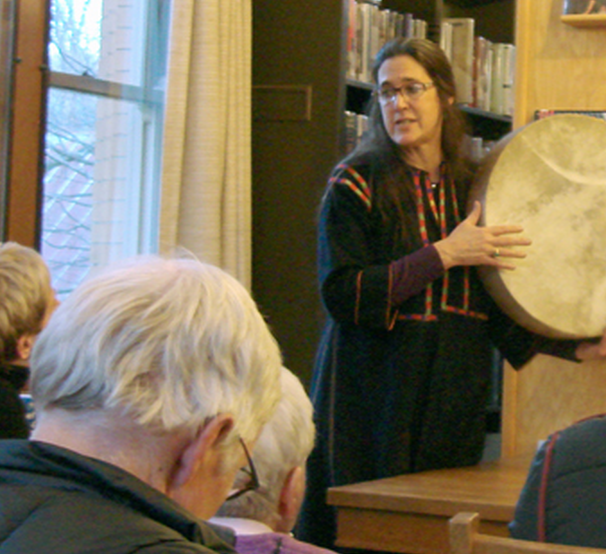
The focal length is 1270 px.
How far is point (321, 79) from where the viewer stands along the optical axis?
13.3 feet

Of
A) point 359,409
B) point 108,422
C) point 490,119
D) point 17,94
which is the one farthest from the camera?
point 490,119

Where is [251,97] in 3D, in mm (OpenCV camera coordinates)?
(-166, -583, 4112)

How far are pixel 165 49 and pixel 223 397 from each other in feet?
10.1

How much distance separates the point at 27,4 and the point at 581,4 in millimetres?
1517

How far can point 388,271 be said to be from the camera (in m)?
2.56

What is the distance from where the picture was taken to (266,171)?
4.10 meters

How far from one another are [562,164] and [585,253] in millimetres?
213

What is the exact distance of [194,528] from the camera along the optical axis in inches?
39.7

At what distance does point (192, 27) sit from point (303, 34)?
41 cm

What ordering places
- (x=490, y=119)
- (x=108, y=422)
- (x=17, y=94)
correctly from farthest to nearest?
(x=490, y=119) > (x=17, y=94) > (x=108, y=422)

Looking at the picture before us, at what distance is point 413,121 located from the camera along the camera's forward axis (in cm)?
272

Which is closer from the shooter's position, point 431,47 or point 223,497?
point 223,497

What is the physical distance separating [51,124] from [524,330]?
1614 millimetres

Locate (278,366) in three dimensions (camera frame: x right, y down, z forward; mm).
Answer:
(-24, 87, 1231)

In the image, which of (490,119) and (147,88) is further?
(490,119)

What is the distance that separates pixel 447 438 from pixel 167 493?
1.56 m

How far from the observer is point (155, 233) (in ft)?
13.2

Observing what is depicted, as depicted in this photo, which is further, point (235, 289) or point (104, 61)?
point (104, 61)

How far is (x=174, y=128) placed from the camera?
3.77 meters

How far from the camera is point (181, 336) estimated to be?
111 cm

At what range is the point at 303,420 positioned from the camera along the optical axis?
63.1 inches

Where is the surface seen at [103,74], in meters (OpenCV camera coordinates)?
(-0.62, -0.62, 3.87)
